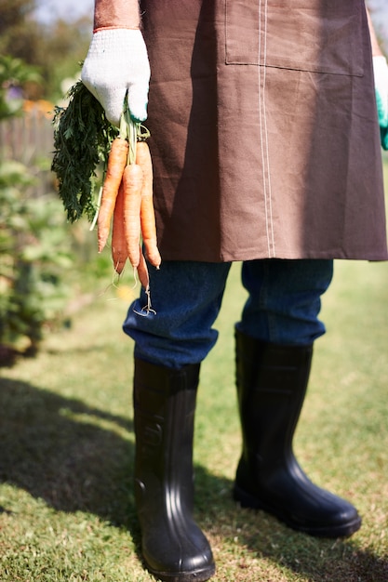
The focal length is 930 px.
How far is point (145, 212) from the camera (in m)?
1.474
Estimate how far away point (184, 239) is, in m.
1.509
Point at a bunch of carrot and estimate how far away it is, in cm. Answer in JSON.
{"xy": [128, 202], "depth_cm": 144.7}
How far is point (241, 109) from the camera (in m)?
1.450
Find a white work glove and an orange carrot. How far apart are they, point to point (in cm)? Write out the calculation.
White work glove: at (118, 72), depth ~ 139.1 cm
Orange carrot: at (147, 205), depth ~ 147.2 cm
Difference in the image plane ~ 19.6 cm
Depth difference = 147.2 - 139.1 = 8.1 cm
Distance = sqrt(difference in the image plane**2 + depth difference**2) = sqrt(19.6**2 + 8.1**2) = 21.2 cm
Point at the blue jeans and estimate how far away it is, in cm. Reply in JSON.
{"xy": [203, 299], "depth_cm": 155.9}
